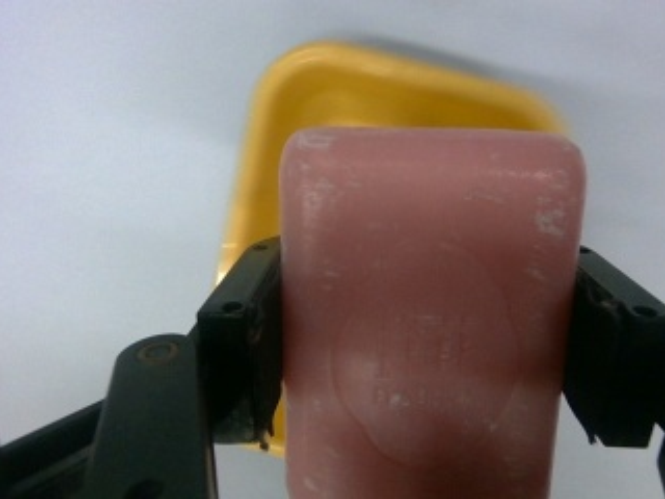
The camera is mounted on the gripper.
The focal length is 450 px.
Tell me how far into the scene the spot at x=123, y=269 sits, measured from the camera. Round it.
7 inches.
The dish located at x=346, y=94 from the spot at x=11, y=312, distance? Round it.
7 inches.
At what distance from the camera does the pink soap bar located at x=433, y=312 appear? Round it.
3 inches.
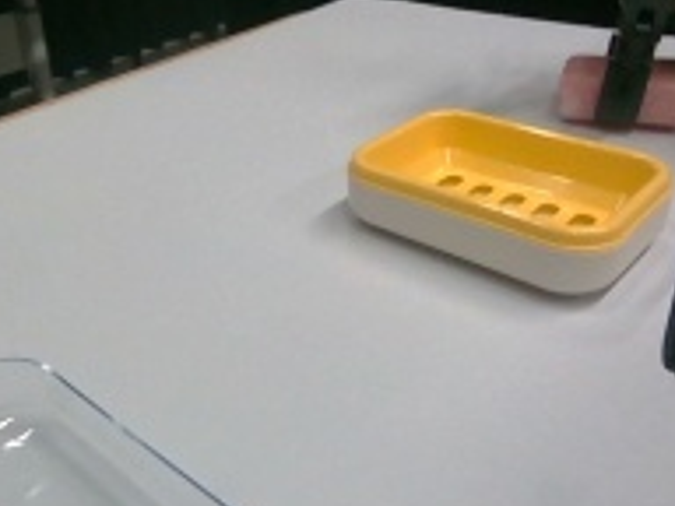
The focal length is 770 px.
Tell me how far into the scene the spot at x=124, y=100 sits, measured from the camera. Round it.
22 inches.
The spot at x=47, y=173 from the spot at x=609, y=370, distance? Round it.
13 inches.
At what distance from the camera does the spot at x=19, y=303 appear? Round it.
13 inches.
